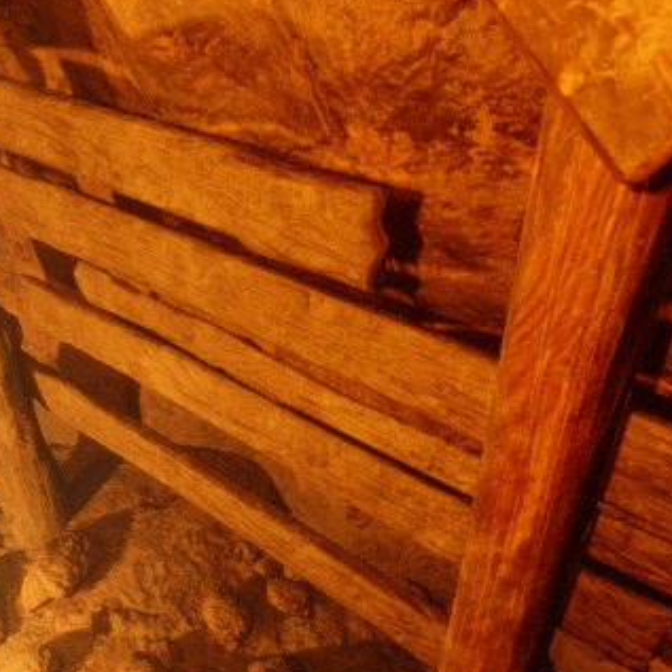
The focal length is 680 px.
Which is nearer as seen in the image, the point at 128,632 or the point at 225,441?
the point at 128,632

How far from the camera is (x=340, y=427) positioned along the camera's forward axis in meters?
1.95

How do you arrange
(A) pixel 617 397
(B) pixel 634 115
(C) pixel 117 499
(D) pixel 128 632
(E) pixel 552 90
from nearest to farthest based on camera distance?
(B) pixel 634 115, (E) pixel 552 90, (A) pixel 617 397, (D) pixel 128 632, (C) pixel 117 499

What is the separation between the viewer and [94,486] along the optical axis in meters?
3.88

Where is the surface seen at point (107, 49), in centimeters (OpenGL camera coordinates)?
(-83, 102, -257)

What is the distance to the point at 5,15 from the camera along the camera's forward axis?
9.09 feet

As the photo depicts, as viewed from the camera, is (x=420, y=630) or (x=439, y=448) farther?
(x=420, y=630)

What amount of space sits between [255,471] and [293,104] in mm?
2424

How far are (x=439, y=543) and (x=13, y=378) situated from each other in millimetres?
2236

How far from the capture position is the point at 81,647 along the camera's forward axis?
312 centimetres

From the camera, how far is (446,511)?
5.91ft

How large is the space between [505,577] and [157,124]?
4.75 feet

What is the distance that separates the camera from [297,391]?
2.00 m

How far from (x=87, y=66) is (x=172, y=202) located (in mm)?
1166

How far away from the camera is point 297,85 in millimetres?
1945

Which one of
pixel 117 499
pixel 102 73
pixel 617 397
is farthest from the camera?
pixel 117 499

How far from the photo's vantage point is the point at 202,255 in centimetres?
199

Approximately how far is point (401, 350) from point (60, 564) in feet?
8.04

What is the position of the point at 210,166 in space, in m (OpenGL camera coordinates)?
(-0.32, 0.42, -1.77)

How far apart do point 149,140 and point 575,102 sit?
1.41 meters

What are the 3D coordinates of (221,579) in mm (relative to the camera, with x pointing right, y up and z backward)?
(-591, -1273, -3418)

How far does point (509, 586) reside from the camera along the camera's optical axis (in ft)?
4.45

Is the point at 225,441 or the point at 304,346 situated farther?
the point at 225,441
